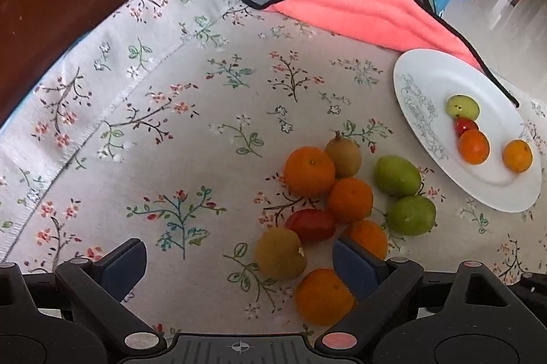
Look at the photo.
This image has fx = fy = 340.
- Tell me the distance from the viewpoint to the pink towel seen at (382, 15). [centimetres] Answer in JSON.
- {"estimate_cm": 32.4}
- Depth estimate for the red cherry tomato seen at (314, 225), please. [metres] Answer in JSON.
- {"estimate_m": 0.194}
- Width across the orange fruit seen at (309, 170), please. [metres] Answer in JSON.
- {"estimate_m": 0.033}
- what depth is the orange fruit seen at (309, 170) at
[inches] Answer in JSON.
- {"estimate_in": 8.1}
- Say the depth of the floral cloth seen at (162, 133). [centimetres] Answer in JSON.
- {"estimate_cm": 23.1}
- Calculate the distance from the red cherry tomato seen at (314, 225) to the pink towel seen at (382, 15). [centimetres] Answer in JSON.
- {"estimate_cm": 26.2}
